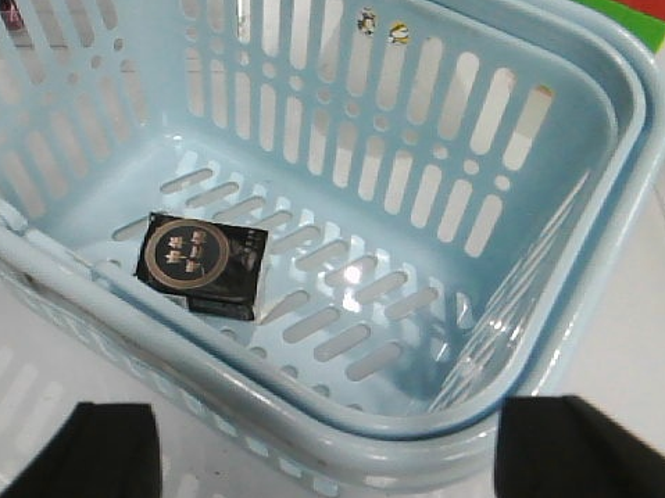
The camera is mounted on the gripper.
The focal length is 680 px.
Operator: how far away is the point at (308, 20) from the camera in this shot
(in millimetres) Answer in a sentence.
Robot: I'd estimate 368 mm.
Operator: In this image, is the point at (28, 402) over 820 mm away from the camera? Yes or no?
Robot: No.
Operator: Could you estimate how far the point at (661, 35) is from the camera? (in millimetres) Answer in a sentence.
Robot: It's 470 mm away.
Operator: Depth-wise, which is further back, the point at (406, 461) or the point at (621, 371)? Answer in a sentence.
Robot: The point at (621, 371) is further away.
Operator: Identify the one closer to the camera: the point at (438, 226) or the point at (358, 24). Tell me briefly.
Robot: The point at (358, 24).
